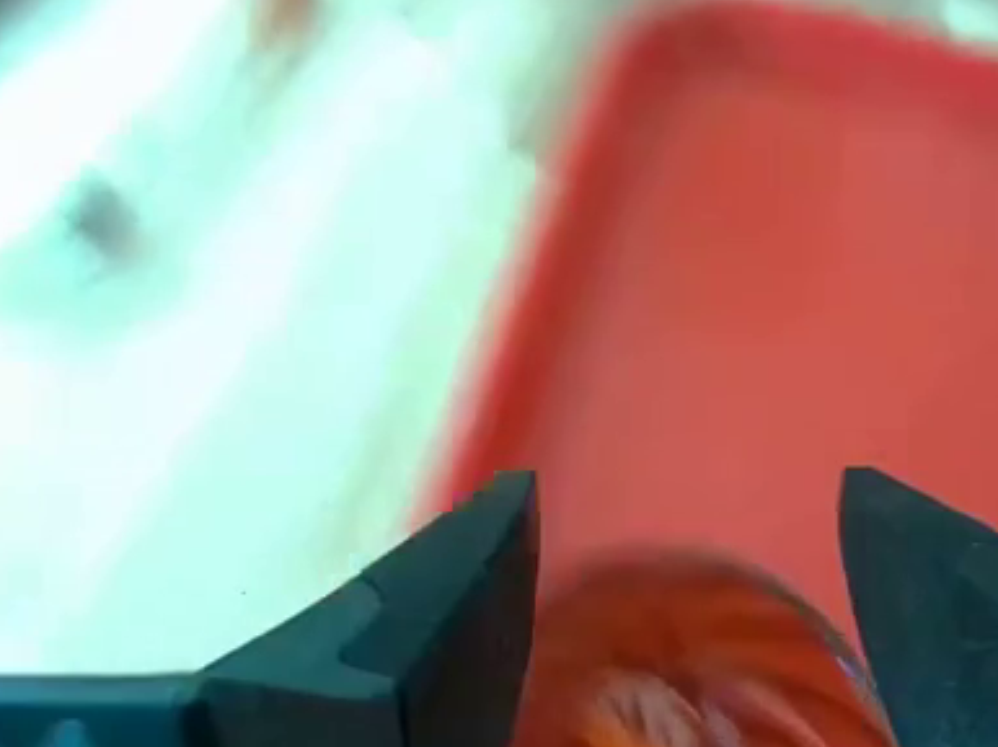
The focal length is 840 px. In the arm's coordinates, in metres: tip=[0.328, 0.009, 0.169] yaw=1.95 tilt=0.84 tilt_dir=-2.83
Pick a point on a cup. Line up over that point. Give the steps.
Cup: at (696, 699)
Where the gripper would land: (620, 683)
Error right in the image ≈ 0.025 m
Error up in the image ≈ -0.005 m
Image right, in the arm's axes = (cos(yaw), sin(yaw)) = (cos(1.95), sin(1.95)) = (-0.370, 0.929)
Image up, in the arm's axes = (-sin(yaw), cos(yaw)) = (-0.929, -0.370)
Move = error right · image right + error up · image up = 0.025 · (-0.370, 0.929) + (-0.005) · (-0.929, -0.370) = (-0.005, 0.025) m
Goal = tip + move = (0.328, 0.009) + (-0.005, 0.025) = (0.323, 0.034) m
Distance to move = √((-0.005)² + 0.025²) = 0.025 m
Lined up to begin with (within 0.02 m)? 0.025 ≥ 0.02, so no
